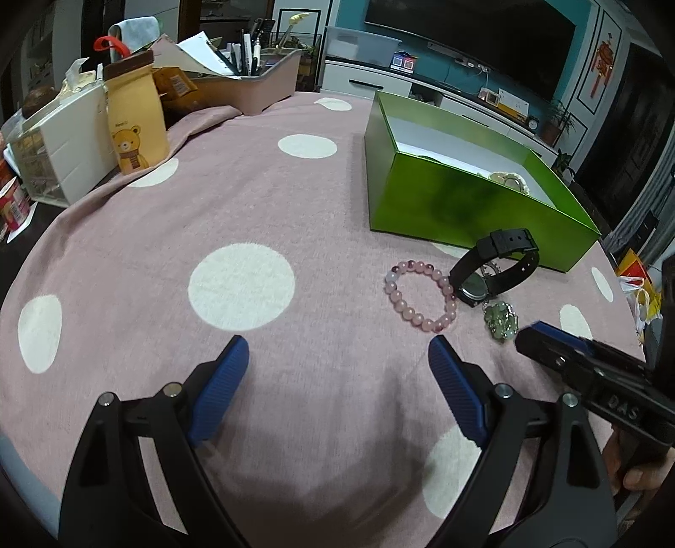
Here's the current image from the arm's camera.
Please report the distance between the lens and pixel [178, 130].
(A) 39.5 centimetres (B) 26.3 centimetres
(B)
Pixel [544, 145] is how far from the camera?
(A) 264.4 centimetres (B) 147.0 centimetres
(B)
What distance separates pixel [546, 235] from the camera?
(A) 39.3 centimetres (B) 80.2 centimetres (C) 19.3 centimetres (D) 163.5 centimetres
(C)
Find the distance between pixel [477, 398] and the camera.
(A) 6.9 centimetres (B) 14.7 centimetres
(A)
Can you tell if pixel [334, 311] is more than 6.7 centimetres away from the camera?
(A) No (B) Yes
(B)
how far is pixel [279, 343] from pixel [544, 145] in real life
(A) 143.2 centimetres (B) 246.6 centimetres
(B)
